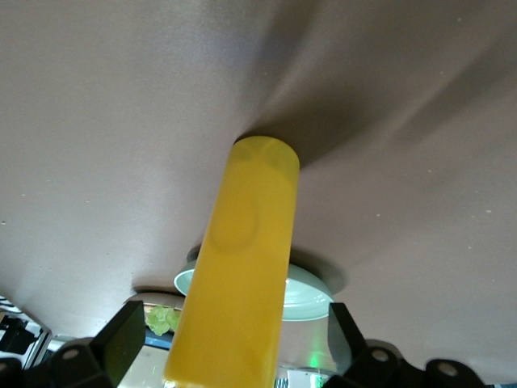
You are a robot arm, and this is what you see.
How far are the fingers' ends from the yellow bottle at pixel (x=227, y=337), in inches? 1.6 inches.
